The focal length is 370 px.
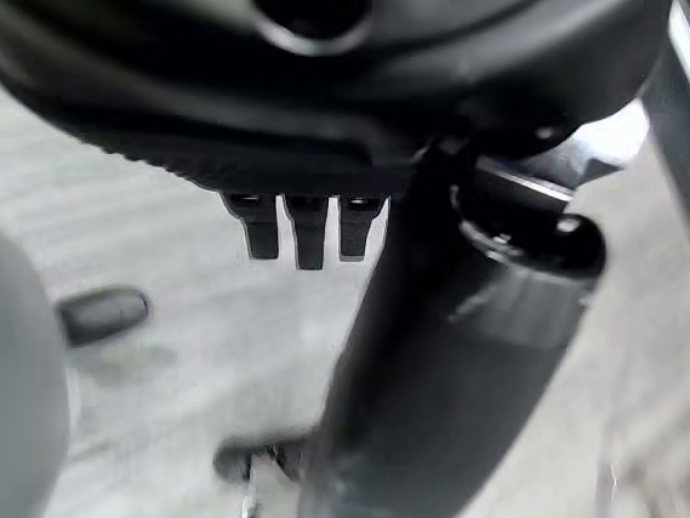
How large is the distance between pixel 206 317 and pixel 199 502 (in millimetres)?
240

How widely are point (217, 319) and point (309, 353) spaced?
0.14 m

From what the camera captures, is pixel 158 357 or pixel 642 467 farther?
pixel 642 467

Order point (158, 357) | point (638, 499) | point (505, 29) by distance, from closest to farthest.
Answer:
point (505, 29)
point (158, 357)
point (638, 499)

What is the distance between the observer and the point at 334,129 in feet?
0.19

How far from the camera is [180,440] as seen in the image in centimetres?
48.9

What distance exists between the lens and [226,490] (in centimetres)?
49.4

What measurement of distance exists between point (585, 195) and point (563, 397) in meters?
0.43

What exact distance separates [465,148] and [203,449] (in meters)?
0.56

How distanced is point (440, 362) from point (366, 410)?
0.065 feet

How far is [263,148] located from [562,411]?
809 mm

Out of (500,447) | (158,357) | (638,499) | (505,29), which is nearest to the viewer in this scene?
(505,29)

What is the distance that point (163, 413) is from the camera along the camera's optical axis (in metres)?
0.49

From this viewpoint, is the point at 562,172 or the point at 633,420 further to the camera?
the point at 633,420

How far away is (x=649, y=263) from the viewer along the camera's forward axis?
863 millimetres

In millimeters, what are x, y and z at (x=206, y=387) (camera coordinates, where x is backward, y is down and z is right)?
(-510, 177, -190)

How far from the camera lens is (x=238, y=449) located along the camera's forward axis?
507mm

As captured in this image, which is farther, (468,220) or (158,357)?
(158,357)

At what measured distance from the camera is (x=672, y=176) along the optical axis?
3.048 feet

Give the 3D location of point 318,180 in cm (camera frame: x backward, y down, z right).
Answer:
(-7.4, -1.6, -0.5)

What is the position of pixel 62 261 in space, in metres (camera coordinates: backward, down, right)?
(-0.475, 0.003, -0.357)

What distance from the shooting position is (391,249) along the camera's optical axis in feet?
0.22

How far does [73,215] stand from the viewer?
1.602 feet
